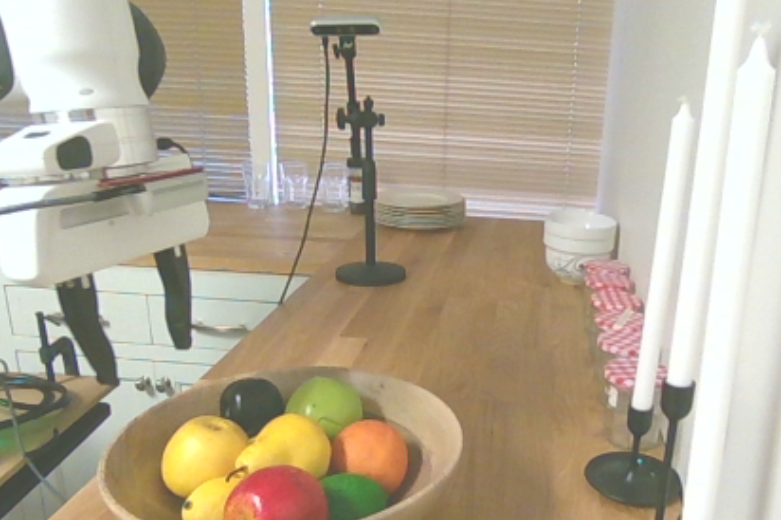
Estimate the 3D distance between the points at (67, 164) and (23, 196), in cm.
3.7
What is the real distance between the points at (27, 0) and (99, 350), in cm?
26.6
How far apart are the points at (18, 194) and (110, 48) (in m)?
0.131
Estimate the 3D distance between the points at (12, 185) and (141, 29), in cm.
21.4
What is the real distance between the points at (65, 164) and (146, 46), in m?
0.190
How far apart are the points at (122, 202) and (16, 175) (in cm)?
9.0
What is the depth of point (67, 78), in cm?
55.4
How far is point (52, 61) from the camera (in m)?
0.548
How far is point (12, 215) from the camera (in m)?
0.528
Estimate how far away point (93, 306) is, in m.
0.591
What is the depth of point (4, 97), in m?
0.589
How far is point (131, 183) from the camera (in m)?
0.600
